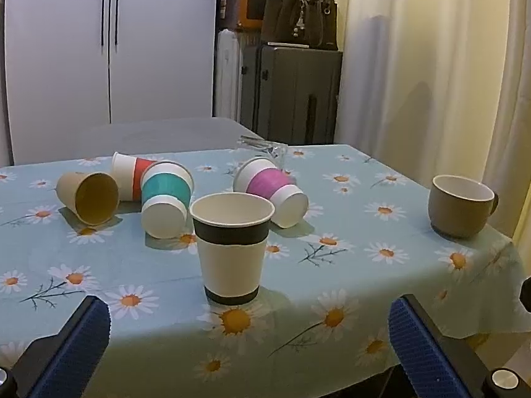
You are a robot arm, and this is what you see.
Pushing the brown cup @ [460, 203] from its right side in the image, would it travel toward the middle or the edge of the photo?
the middle

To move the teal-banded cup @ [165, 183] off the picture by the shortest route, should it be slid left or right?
left

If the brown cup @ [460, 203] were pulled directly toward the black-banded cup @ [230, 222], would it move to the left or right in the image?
left

